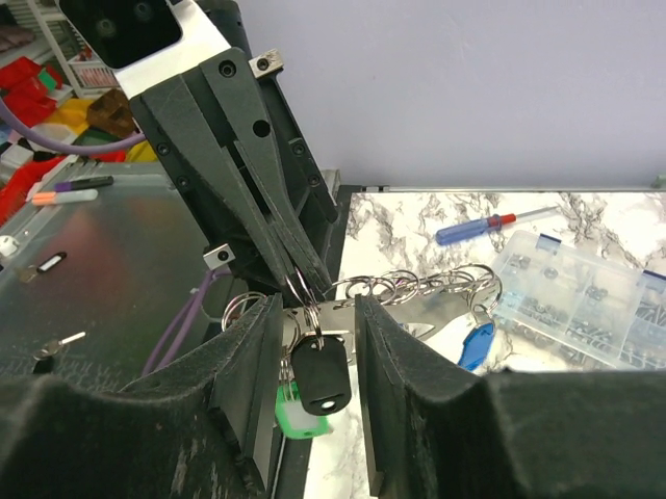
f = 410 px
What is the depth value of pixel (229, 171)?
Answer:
6.9 inches.
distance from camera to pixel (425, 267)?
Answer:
22.0 inches.
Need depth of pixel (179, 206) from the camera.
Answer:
28.3 inches.
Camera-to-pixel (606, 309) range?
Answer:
17.6 inches.
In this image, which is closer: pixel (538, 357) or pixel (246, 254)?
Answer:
Pixel (246, 254).
